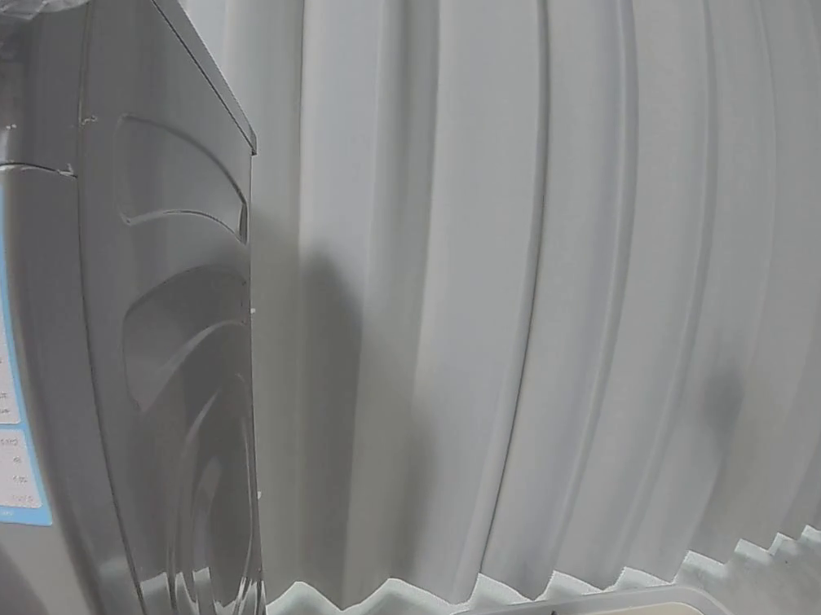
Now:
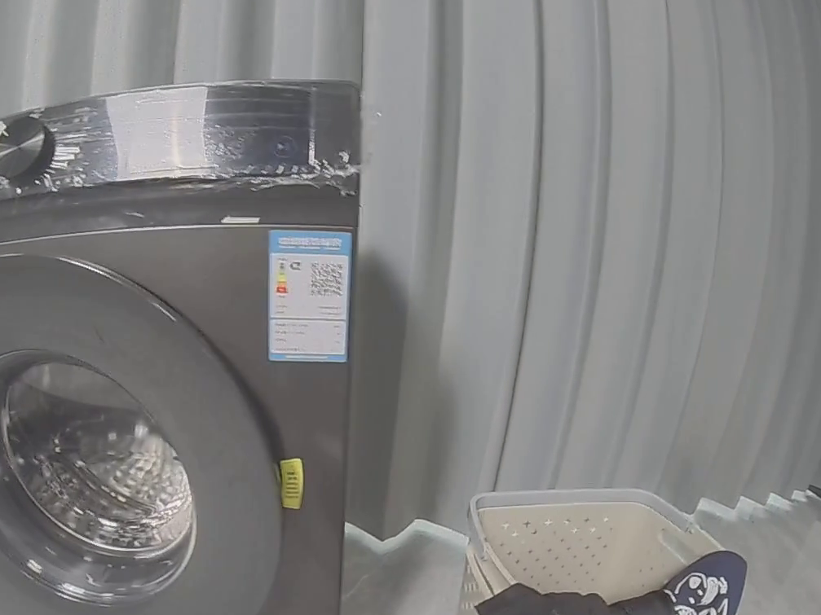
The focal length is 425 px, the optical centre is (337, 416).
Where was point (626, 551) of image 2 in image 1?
out of view
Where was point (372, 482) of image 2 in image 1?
[325, 540]
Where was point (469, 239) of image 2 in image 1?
[451, 222]
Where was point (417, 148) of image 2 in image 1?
[372, 96]
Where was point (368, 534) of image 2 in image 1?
[328, 600]
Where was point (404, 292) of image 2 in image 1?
[359, 302]
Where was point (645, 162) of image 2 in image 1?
[681, 125]
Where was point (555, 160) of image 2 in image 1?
[566, 117]
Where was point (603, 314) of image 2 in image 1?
[630, 323]
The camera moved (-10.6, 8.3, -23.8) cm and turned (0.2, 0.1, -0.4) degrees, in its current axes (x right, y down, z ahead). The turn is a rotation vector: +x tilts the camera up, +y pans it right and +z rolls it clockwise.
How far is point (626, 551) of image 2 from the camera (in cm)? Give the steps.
In image 1: out of view, so can't triangulate
Estimated depth ≈ 67.0 cm
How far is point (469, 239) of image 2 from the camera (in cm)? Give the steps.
In image 1: (451, 222)
Lens distortion: too large to triangulate
Estimated depth ≈ 87.7 cm
